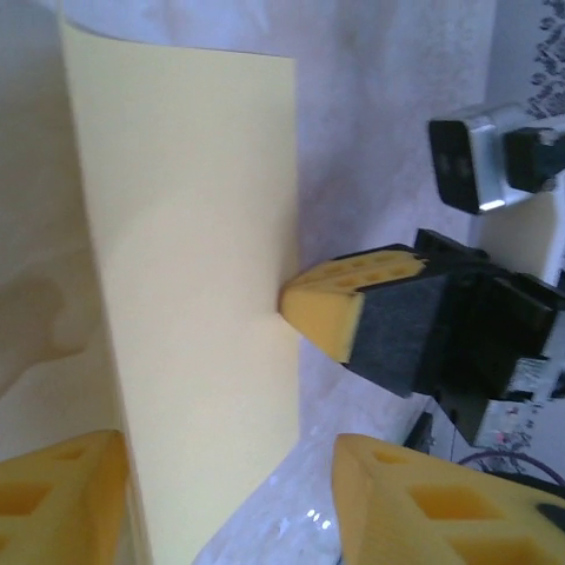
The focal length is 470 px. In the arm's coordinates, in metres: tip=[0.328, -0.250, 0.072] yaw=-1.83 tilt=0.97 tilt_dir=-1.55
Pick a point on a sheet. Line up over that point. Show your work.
Sheet: at (199, 271)
Spot straight below the gripper: (57, 383)
Gap right in the picture ≈ 0.059 m
Gap up in the picture ≈ 0.022 m
Picture right, in the arm's axes = (cos(yaw), sin(yaw)) = (cos(-1.83), sin(-1.83)) = (-0.256, -0.967)
Picture up, in the arm's axes = (-sin(yaw), cos(yaw)) = (0.967, -0.256)
Move = gap right × picture right + gap up × picture up = 0.059 × (-0.256, -0.967) + 0.022 × (0.967, -0.256) = (0.006, -0.063) m
Target = tip + move = (0.328, -0.250) + (0.006, -0.063) = (0.334, -0.313) m
Length of the move = √(0.006² + (-0.063)²) = 0.063 m
Lined up before moving (within 0.02 m)? 0.063 ≥ 0.02, so no
